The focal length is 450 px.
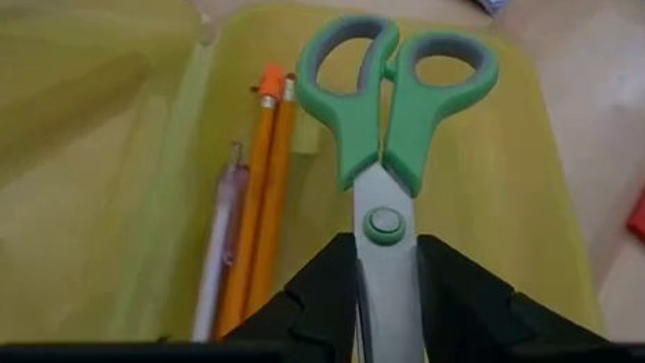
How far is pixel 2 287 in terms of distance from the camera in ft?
0.51

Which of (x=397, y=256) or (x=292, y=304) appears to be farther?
(x=397, y=256)

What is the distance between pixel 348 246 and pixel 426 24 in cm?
22.7

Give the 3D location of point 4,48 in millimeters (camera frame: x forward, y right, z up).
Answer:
(206, -141, 59)

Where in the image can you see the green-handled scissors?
(388,135)

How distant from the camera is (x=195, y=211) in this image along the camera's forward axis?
0.600 ft

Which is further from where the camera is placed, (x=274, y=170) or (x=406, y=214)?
(x=274, y=170)

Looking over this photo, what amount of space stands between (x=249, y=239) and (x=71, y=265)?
0.203 ft

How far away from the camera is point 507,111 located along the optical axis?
25.8 cm

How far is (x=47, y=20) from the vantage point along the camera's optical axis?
22.2 centimetres

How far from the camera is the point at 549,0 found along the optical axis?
1.080 feet

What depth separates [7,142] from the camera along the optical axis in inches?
7.18

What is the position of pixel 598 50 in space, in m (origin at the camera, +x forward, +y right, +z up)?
(0.309, 0.199, 0.095)

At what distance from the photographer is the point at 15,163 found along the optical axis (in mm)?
178

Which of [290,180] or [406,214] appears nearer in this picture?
[406,214]

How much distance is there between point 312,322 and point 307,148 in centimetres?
14.6

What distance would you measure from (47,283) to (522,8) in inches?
12.90

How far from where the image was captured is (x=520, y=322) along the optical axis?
0.06 m
